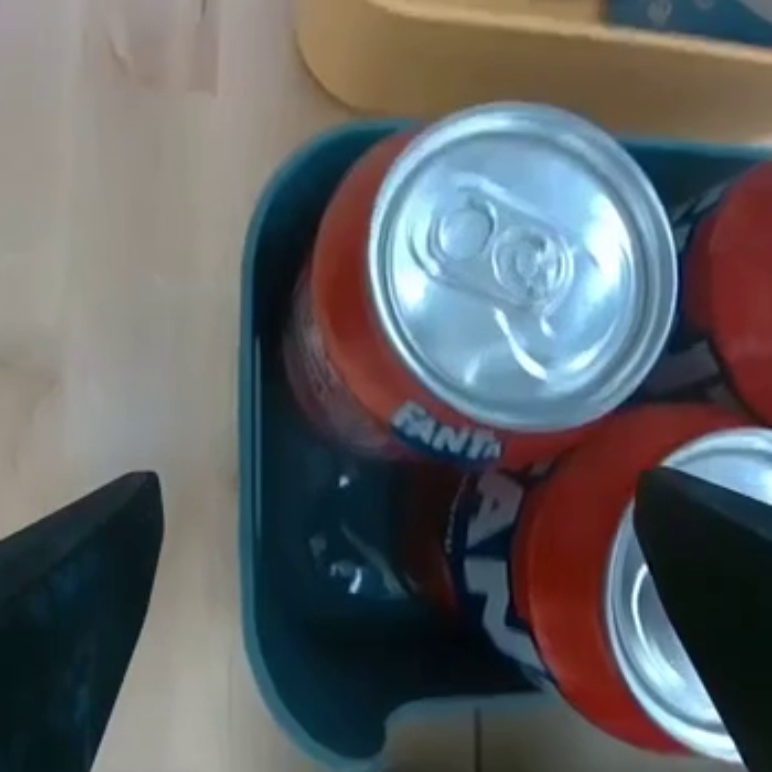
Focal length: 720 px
Horizontally in the image, the silver can at (762, 464) is, relative to the soda can at (477, 331), to the right.
In image terms, the vertical direction the soda can at (477, 331) must move to reach the silver can at (762, 464) is down.
